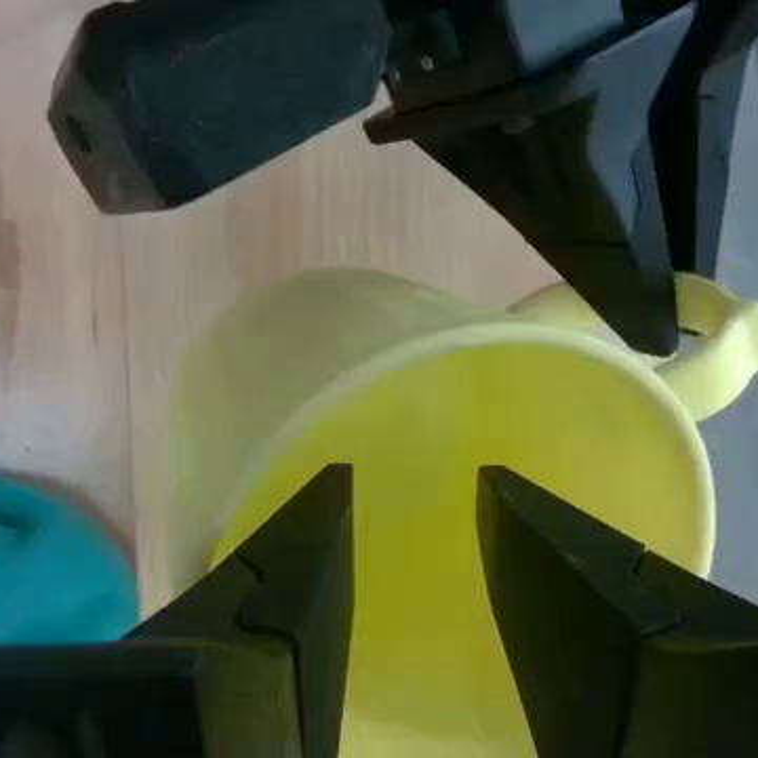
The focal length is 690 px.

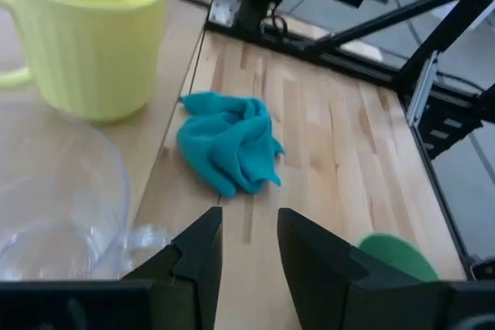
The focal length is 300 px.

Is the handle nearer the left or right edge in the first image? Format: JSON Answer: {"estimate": "right"}
